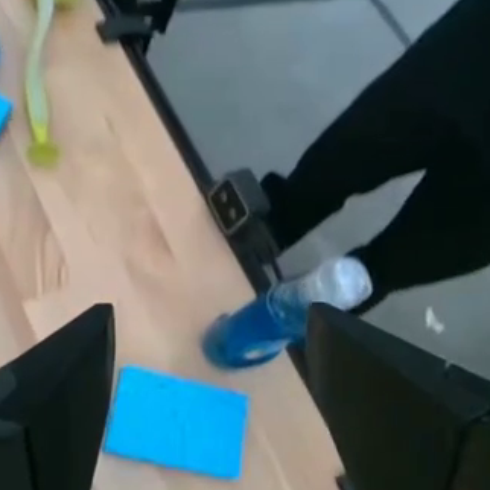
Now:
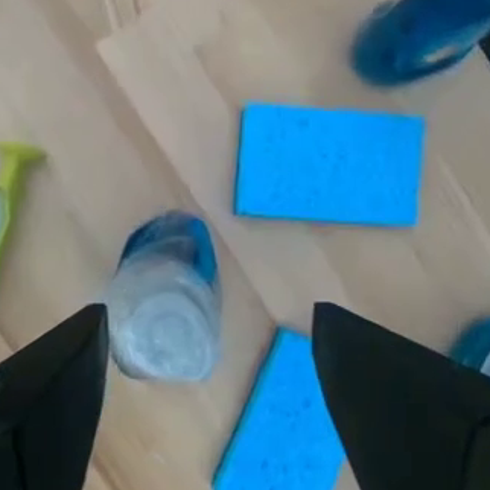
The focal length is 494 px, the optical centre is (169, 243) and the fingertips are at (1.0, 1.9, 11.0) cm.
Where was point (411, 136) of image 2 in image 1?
[237, 409]
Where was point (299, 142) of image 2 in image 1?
[159, 401]
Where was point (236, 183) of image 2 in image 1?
[109, 425]
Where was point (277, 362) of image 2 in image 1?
out of view
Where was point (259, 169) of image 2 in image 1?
[128, 417]
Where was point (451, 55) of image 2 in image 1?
[264, 355]
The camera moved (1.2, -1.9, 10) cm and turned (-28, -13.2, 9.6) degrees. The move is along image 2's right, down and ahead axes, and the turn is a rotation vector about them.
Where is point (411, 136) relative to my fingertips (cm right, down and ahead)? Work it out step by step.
Match in image 1: (237, 409)
Lens distortion: small
Corrected for the turn = (237, 409) rotated by (28, 13.2, -9.6) degrees = (363, 139)
Parallax in x = 363 - 411 = -48 px
Pixels from centre = 363 - 169 = 194 px
Depth = (focal length * move right - pixels from centre * move ahead) / parallax = (494 * 1.2 - 194 * 10) / (-48) = (592.8 - 1940) / (-48) = -1347.2 / (-48) = 28.1 cm
Right of the camera ≈ 13.9 cm
Down from the camera ≈ -6.2 cm
From the fingertips = (right, down, depth) - fingertips = (13.9, -6.2, 28.1) - (1.0, 1.9, 11.0) = (12.9, -8.1, 17.1) cm
Between the fingers? no
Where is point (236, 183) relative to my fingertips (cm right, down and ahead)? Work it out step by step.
Match in image 1: (109, 425)
Lens distortion: small, but there's too little parallax to triangulate reliably
Depth by eye ≈ 28.3 cm
Right of the camera = (x - centre x) * depth / focal length = (236 - 169) * 28.3 / 494 = 3.8 cm
Down from the camera = (y - centre y) * depth / focal length = (183 - 243) * 28.3 / 494 = -3.4 cm
From the fingertips = (right, down, depth) - fingertips = (3.8, -3.4, 28.3) - (1.0, 1.9, 11.0) = (2.8, -5.3, 17.3) cm
Between the fingers? no
